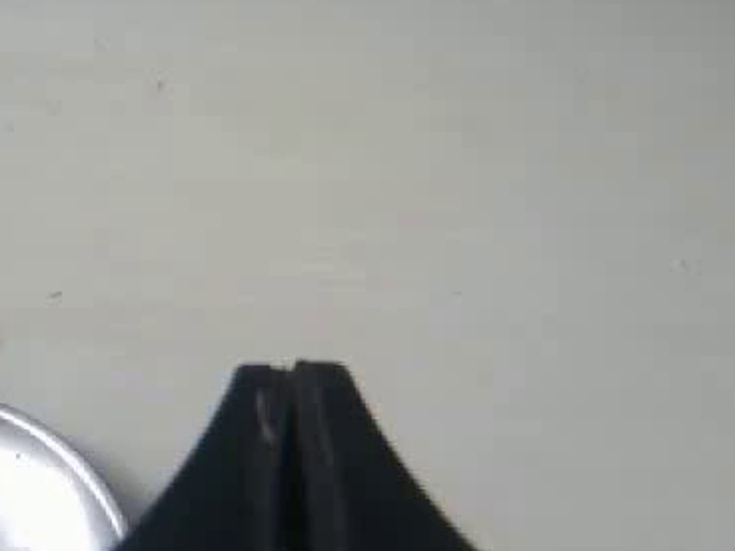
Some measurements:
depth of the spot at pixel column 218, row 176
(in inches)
17.7 in.
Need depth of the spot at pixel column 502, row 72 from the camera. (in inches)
21.4 in.
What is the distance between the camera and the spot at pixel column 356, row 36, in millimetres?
566 mm.
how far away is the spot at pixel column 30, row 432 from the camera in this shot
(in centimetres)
31.1 cm.
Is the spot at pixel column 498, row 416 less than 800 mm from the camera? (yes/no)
Yes.
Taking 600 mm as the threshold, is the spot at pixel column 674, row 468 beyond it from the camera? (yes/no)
No.
